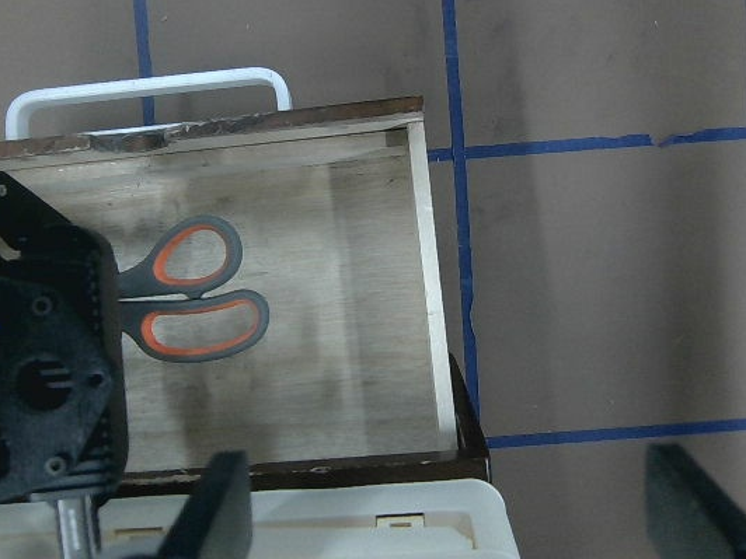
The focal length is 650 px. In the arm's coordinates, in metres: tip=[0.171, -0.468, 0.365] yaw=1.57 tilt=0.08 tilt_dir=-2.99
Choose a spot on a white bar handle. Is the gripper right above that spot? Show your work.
White bar handle: pixel (21, 109)
Going straight down, the gripper lands at: (421, 319)
Offset right in the image ≈ -0.238 m
Offset up in the image ≈ 0.127 m
Image right, in the arm's axes = (cos(yaw), sin(yaw)) = (cos(1.57), sin(1.57)) = (0.001, 1.000)
Image up, in the arm's axes = (-sin(yaw), cos(yaw)) = (-1.000, 0.001)
Move = offset right * image right + offset up * image up = -0.238 * (0.001, 1.000) + 0.127 * (-1.000, 0.001) = (-0.127, -0.238) m
Goal = tip + move = (0.171, -0.468) + (-0.127, -0.238) = (0.044, -0.706) m
Distance to move = sqrt((-0.127)^2 + (-0.238)^2) = 0.270 m
Lined up (within 0.02 m)? 0.270 >= 0.02, so no
